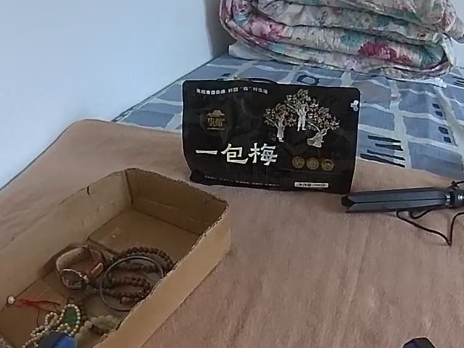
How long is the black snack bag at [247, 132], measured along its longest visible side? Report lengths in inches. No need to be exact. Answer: Around 9 inches long.
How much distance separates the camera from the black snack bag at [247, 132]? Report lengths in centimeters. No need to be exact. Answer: Somewhere near 51 centimeters.
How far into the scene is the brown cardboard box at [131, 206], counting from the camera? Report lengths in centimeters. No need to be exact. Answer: The camera is 50 centimeters from the brown cardboard box at [131, 206].
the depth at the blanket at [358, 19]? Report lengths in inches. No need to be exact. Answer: 38 inches or so.
